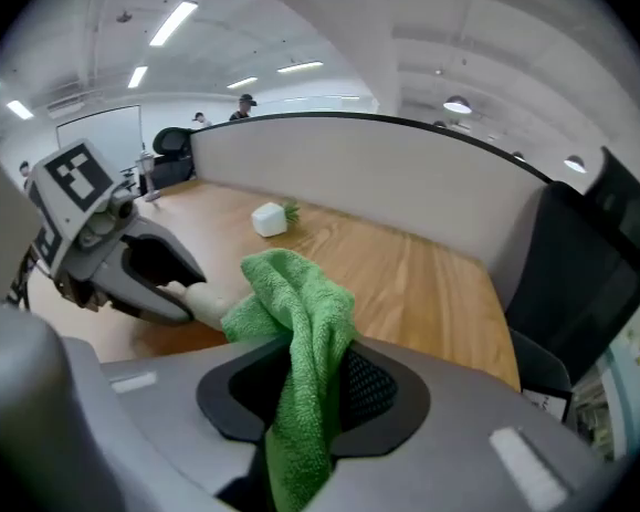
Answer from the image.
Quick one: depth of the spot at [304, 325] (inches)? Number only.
3.4

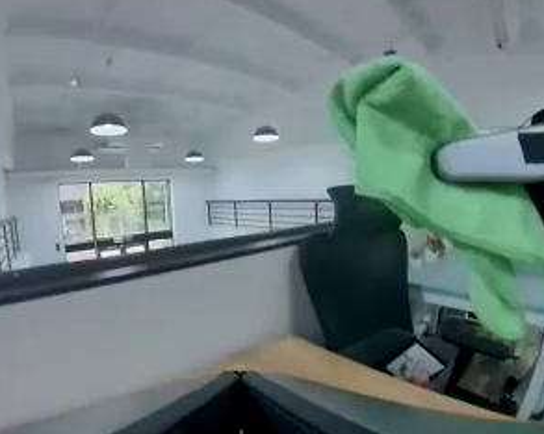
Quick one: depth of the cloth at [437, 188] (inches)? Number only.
6.7

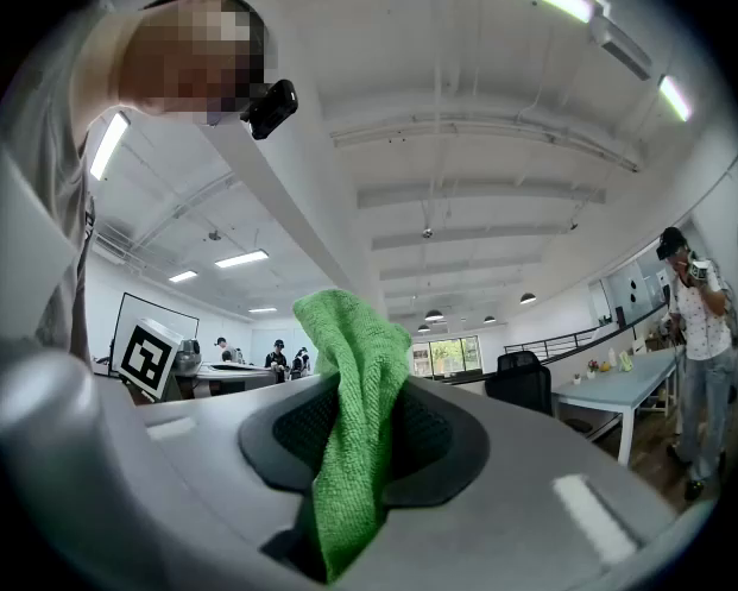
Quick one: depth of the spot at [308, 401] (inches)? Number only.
2.6

